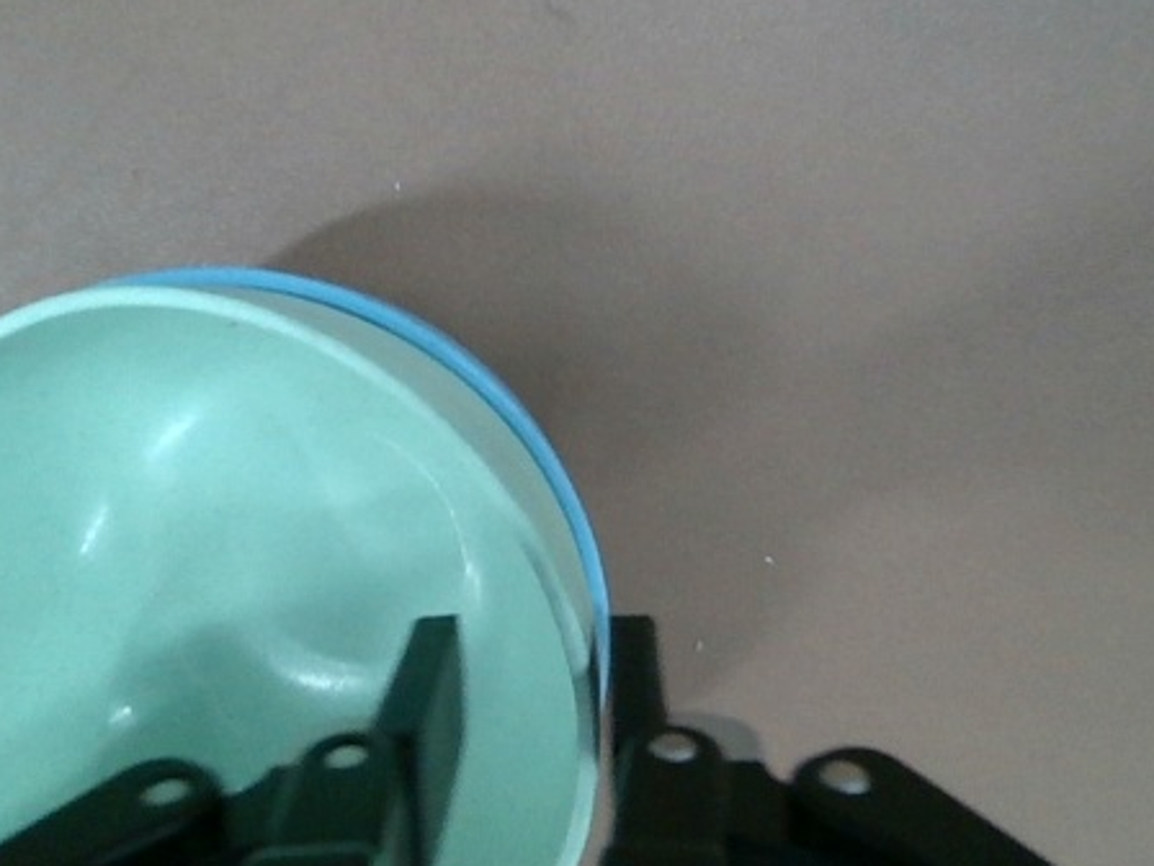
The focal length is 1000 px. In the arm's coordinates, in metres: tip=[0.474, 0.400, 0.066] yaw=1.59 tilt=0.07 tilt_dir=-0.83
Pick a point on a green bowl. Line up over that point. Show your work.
Green bowl: at (160, 524)
Going straight down, the gripper lands at: (547, 601)
Offset right in the picture ≈ -0.077 m
Offset up in the picture ≈ 0.012 m
Picture right, in the arm's axes = (cos(yaw), sin(yaw)) = (cos(1.59), sin(1.59)) = (-0.019, 1.000)
Picture up, in the arm's axes = (-sin(yaw), cos(yaw)) = (-1.000, -0.019)
Move = offset right × picture right + offset up × picture up = -0.077 × (-0.019, 1.000) + 0.012 × (-1.000, -0.019) = (-0.011, -0.077) m
Goal = tip + move = (0.474, 0.400) + (-0.011, -0.077) = (0.463, 0.323) m
Distance to move = √((-0.011)² + (-0.077)²) = 0.078 m
Lined up before the move (within 0.02 m)? 0.078 ≥ 0.02, so no
